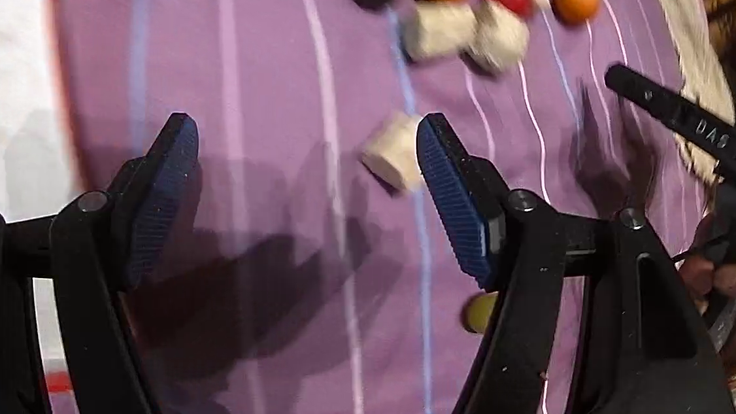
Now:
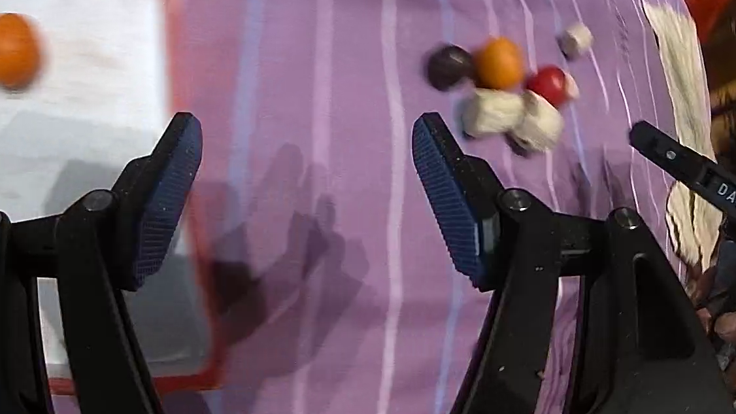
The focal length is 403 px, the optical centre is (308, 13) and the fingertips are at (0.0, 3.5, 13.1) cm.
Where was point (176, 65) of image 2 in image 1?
[67, 25]
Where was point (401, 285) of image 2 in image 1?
[354, 249]
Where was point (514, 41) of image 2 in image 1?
out of view
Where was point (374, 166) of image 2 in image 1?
[301, 109]
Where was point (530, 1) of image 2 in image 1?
out of view
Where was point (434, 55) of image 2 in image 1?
out of view
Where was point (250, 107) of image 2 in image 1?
[145, 57]
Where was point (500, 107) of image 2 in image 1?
[448, 23]
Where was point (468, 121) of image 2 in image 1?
[409, 43]
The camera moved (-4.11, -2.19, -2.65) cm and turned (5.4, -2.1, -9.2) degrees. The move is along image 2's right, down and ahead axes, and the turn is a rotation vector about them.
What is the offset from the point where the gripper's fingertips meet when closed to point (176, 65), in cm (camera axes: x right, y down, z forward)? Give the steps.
Match in image 1: (67, 25)
Lens distortion: too large to triangulate
Depth ≈ 19.0 cm
Right of the camera ≈ -6.5 cm
Down from the camera ≈ 2.5 cm
From the fingertips = (right, down, depth) - fingertips = (-6.5, 2.5, 19.0) - (0.0, 3.5, 13.1) = (-6.5, -1.0, 5.9) cm
Between the fingers? no
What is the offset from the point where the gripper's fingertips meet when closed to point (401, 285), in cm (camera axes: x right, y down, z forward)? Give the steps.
Match in image 1: (354, 249)
Lens distortion: too large to triangulate
Depth ≈ 17.5 cm
Right of the camera ≈ 4.9 cm
Down from the camera ≈ 14.5 cm
From the fingertips = (right, down, depth) - fingertips = (4.9, 14.5, 17.5) - (0.0, 3.5, 13.1) = (4.9, 11.0, 4.4) cm
Between the fingers? no
